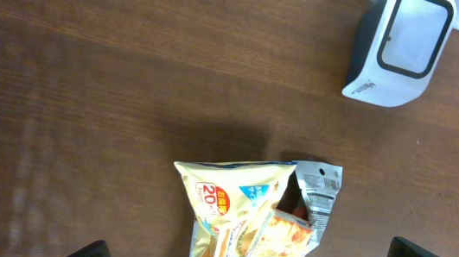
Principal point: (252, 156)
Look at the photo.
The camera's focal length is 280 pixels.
(1) The camera defines the axes x forward, y left, z up. What's the position of the white barcode scanner relative to it in cm?
Solution: [31.4, -17.4, 14.7]
